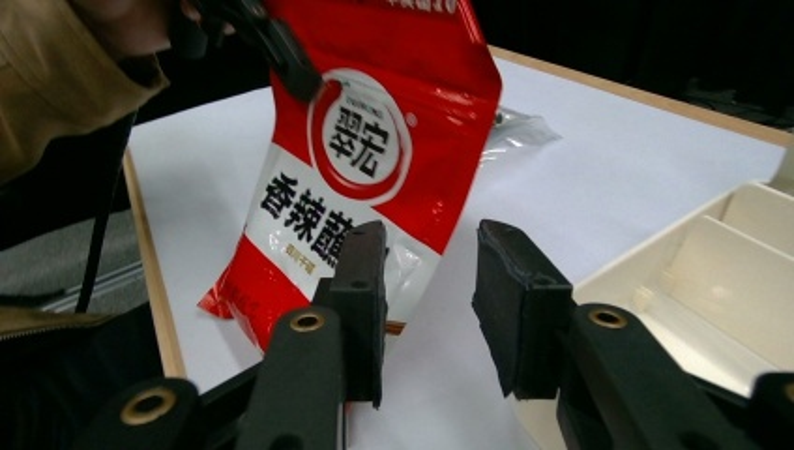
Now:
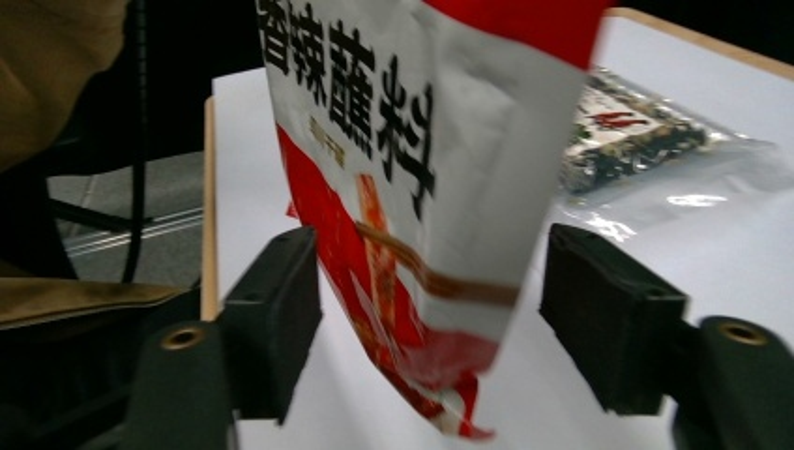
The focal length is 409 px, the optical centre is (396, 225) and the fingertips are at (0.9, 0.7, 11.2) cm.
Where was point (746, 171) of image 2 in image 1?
[522, 134]
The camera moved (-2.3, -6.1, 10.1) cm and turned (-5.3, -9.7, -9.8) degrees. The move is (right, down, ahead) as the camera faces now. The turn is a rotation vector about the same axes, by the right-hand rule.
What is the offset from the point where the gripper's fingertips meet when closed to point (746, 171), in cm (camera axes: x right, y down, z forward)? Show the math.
In image 1: (522, 134)
Lens distortion: small
With the camera's turn undone = (522, 134) rotated by (5.3, 9.7, 9.8) degrees = (626, 117)
Shift in x = 626 - 746 = -120 px
Pixels from centre = 626 - 396 = 230 px
Depth = (focal length · move right - pixels from centre · move ahead) / shift = (409 · (-2.3) - 230 · 10.1) / (-120) = (-940.7 - 2323) / (-120) = -3263.7 / (-120) = 27.2 cm
Right of the camera ≈ 23.5 cm
Down from the camera ≈ -3.6 cm
From the fingertips = (right, down, depth) - fingertips = (23.5, -3.6, 27.2) - (0.9, 0.7, 11.2) = (22.6, -4.3, 16.0) cm
Between the fingers? no
